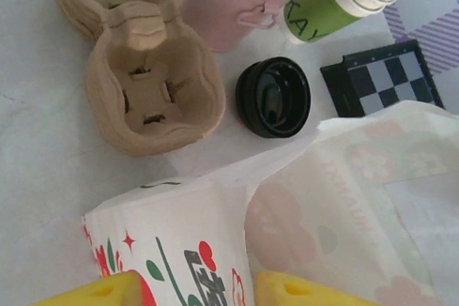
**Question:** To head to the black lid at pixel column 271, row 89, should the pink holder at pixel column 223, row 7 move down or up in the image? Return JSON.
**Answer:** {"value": "down"}

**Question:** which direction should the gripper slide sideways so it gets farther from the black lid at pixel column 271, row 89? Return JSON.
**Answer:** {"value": "left"}

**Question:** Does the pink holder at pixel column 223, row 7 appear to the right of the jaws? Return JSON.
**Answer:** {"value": true}

